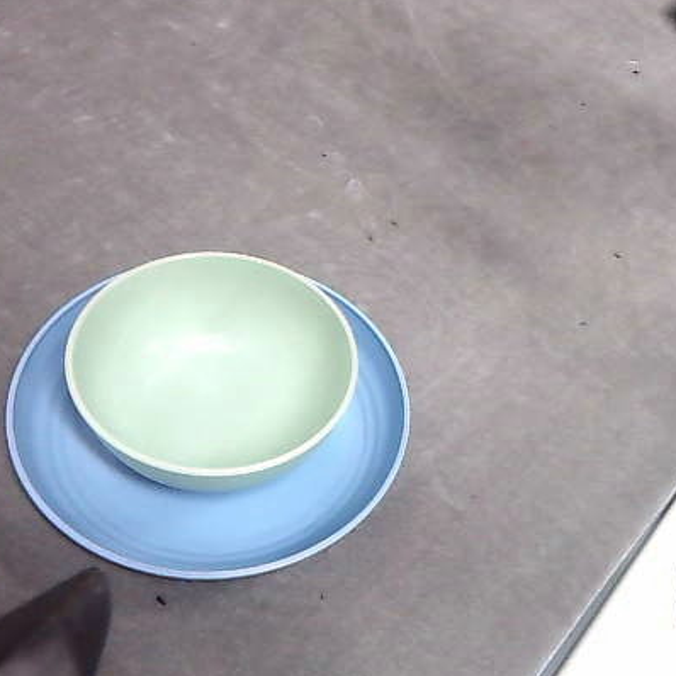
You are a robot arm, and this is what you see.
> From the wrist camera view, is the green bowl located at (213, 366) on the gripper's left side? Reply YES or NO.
YES
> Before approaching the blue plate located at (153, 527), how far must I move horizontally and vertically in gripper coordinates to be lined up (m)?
left 0.120 m; down 0.118 m
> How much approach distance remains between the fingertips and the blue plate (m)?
0.225 m
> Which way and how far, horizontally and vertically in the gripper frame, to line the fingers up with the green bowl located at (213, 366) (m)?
left 0.106 m; down 0.064 m
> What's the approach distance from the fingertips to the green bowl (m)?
0.312 m
